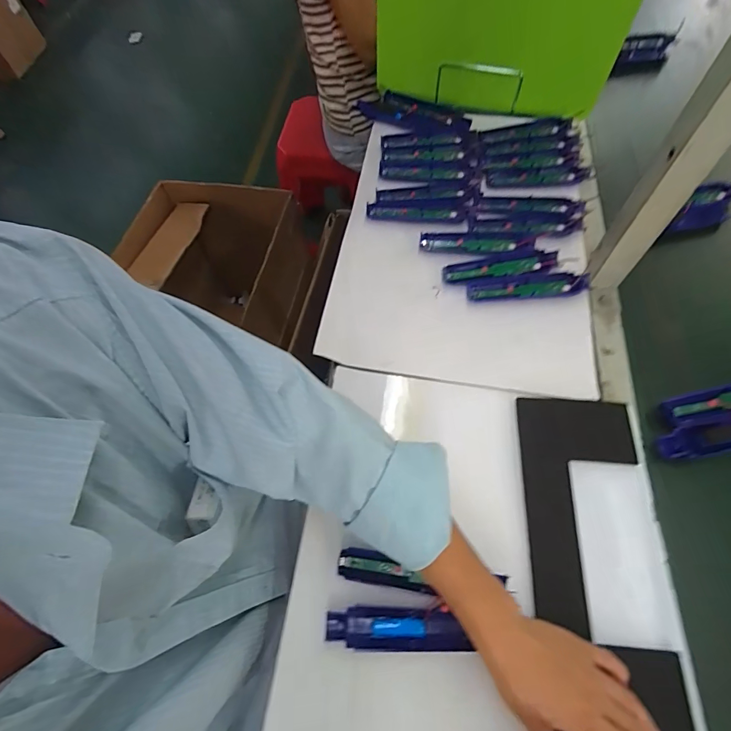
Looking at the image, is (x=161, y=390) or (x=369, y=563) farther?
(x=369, y=563)

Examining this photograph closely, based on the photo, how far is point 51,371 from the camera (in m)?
0.211

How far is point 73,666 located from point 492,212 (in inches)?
27.36

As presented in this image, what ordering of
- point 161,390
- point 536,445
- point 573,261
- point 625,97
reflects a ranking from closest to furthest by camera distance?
point 161,390 → point 573,261 → point 536,445 → point 625,97

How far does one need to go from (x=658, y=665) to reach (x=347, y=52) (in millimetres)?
1163

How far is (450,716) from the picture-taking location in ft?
1.290

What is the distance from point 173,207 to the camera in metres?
1.133

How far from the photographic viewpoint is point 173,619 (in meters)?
0.325

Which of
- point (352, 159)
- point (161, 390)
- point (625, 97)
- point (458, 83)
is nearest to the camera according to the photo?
point (161, 390)

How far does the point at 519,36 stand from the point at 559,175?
0.575 m

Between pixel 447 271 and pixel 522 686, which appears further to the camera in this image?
pixel 447 271

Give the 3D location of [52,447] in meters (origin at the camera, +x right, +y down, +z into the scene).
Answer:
(-0.151, 0.040, 0.198)

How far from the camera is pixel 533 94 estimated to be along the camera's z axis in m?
1.236

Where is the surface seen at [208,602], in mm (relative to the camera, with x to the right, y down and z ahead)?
(-143, 216, 372)

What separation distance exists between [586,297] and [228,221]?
0.941m

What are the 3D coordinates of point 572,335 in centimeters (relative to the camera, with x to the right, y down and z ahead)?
(27.8, -4.0, 54.8)

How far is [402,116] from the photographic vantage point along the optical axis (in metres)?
0.752

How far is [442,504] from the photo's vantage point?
0.351 m

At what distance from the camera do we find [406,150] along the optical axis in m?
0.720

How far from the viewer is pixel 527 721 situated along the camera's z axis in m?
0.342

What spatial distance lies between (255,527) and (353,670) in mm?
177

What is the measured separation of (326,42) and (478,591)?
1.081 meters

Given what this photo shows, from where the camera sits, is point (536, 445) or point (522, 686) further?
point (536, 445)
